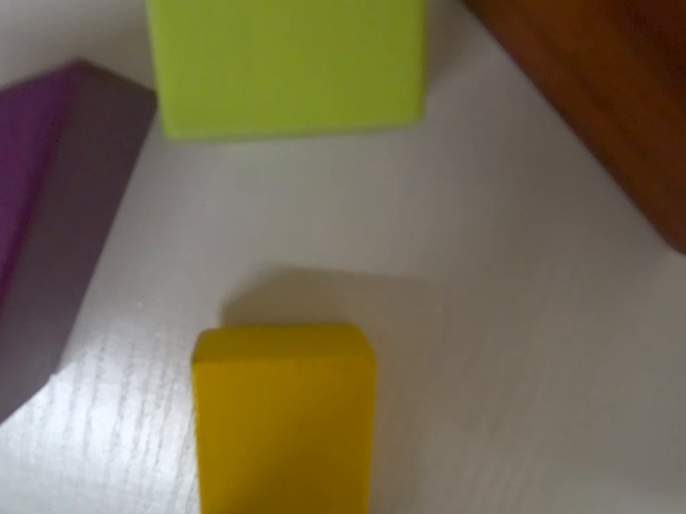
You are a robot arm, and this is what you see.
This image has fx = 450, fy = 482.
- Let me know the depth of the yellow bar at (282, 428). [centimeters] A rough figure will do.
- I'd say 7 cm.
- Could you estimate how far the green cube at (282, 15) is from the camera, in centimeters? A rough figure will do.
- 5 cm or so.
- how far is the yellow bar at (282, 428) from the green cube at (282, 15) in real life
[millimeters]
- ~55 mm
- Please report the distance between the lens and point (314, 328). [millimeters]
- It's roughly 84 mm from the lens.
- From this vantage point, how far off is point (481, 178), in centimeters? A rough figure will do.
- Roughly 9 cm from the viewpoint.
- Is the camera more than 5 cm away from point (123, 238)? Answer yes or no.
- Yes
